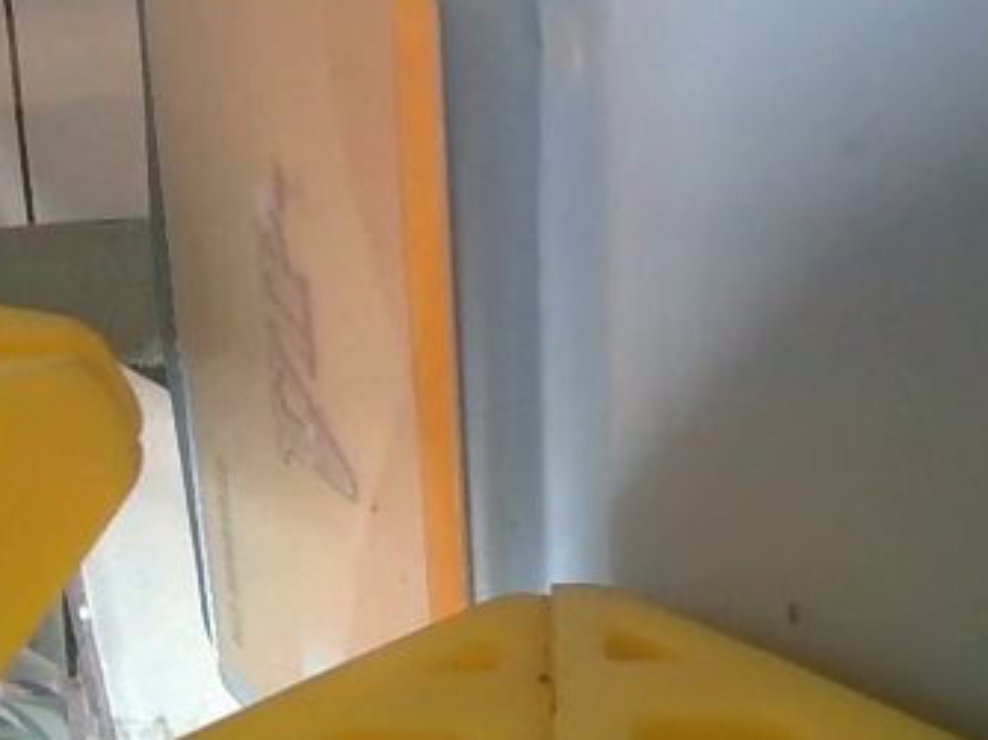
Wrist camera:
- Checking alignment with the yellow-orange card at [297, 84]: does the arm go left or right? Reply in plain English.
- Measured against the claw, the yellow-orange card at [297, 84] lies left.
- Vertically, in the gripper's view, how far is the yellow-orange card at [297, 84] from the jaws' center line? Reply in plain English.
- In the tool frame, the up-or-down offset from the tool line to the yellow-orange card at [297, 84] is 1.4in up.
- How far does the arm still need to advance before the fingertips are even with the yellow-orange card at [297, 84]? Reply in plain English.
- The fingertips would draw level with the yellow-orange card at [297, 84] after a forward move of 1.4in.
